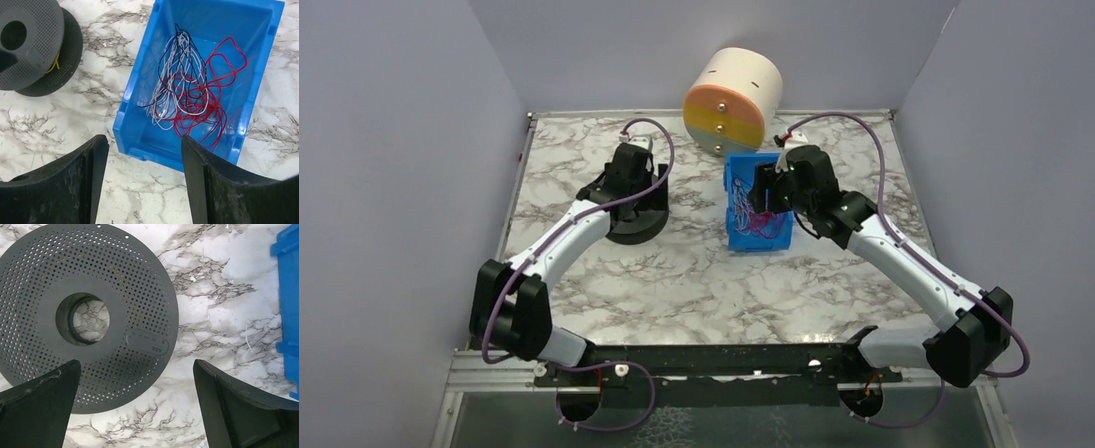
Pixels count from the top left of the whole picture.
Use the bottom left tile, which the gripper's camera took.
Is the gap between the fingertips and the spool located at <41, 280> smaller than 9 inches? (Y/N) Y
